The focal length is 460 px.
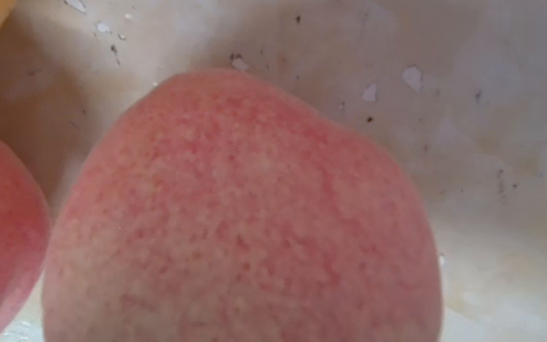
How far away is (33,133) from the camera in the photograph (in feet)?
0.449

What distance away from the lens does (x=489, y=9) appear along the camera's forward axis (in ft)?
0.391

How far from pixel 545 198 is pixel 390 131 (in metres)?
0.046

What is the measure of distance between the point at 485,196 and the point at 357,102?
0.146ft

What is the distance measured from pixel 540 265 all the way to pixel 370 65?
2.94 inches

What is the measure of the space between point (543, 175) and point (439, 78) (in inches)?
1.54

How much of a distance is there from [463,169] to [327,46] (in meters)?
0.050

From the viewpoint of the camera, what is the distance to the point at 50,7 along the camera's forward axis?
0.124m

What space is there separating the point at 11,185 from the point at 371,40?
0.321 feet

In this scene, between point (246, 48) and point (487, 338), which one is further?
point (487, 338)

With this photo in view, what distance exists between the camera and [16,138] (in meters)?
0.138

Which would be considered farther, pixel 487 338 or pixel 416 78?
pixel 487 338

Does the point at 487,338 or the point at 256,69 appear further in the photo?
the point at 487,338

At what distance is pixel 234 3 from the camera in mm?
121

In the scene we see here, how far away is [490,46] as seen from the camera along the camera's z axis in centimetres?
12.2

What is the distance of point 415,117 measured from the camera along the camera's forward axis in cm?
12.9

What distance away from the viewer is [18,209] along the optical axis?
10.8 cm

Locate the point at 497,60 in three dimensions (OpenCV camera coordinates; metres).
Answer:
(0.058, -0.028, 0.123)

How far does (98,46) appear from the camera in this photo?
0.127 metres

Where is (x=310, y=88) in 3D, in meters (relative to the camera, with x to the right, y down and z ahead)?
(0.010, -0.022, 0.128)

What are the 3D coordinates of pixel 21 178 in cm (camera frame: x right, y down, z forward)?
(-6.4, 0.1, 11.3)
